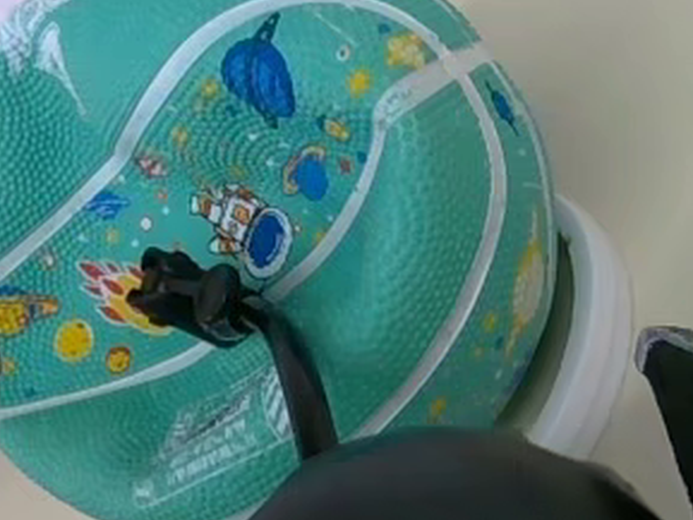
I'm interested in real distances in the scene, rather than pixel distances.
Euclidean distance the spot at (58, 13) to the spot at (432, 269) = 0.105 m
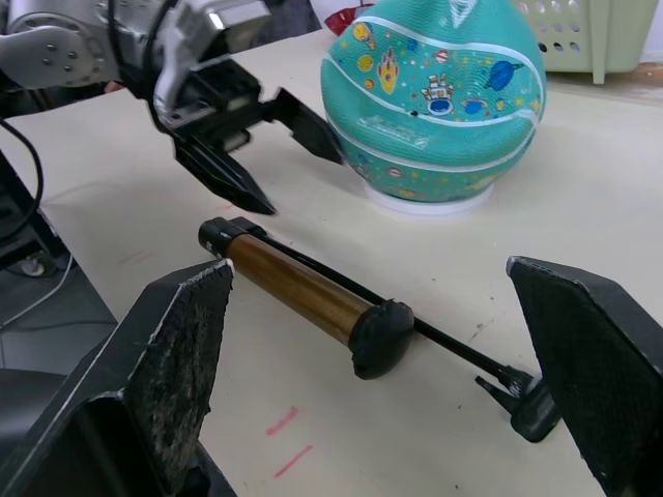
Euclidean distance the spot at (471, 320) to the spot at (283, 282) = 0.119 m
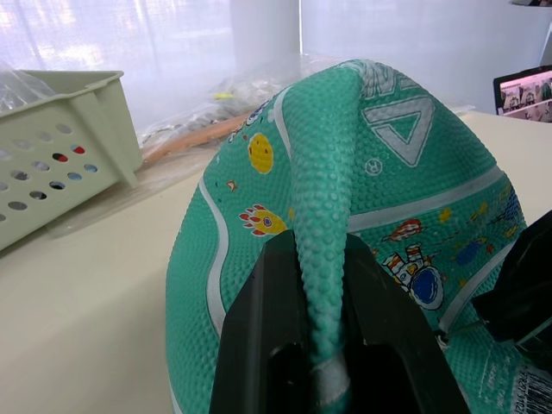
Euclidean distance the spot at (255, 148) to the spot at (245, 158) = 0.007 m
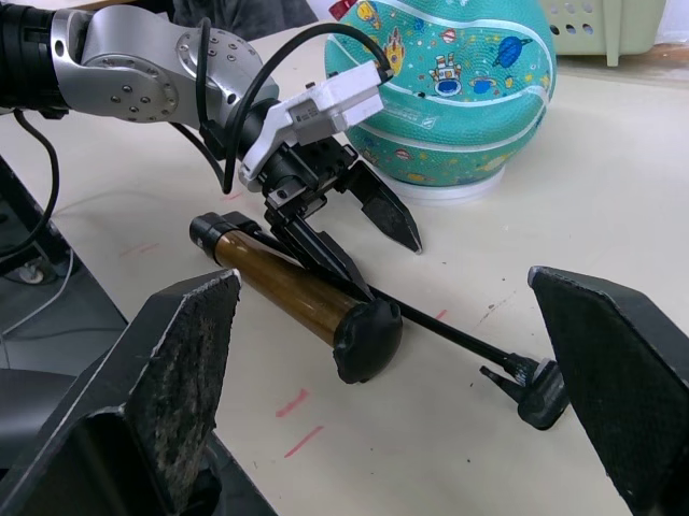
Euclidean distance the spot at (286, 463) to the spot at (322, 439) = 0.020 m
